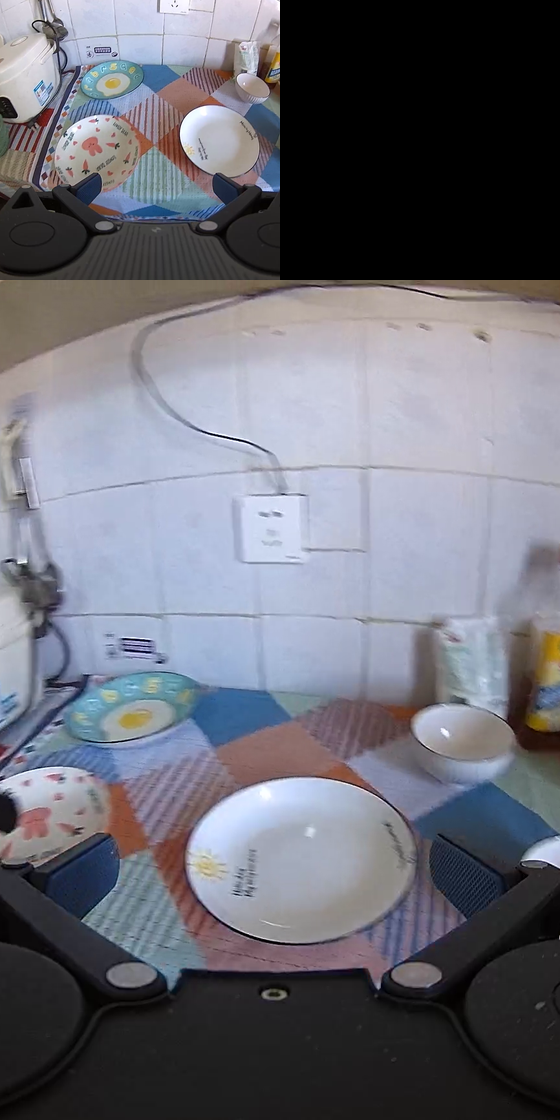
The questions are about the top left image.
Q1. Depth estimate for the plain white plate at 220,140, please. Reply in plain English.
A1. Its depth is about 41.7 centimetres.

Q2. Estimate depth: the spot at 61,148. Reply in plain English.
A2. Approximately 42.1 centimetres.

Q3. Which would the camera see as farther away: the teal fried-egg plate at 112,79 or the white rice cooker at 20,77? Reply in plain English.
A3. It's the teal fried-egg plate.

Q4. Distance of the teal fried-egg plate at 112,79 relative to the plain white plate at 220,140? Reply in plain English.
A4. Approximately 38.6 centimetres.

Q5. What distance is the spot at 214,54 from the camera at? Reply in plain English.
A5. Somewhere near 53.0 centimetres.

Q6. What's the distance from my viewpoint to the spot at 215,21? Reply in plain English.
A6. Somewhere near 42.1 centimetres.

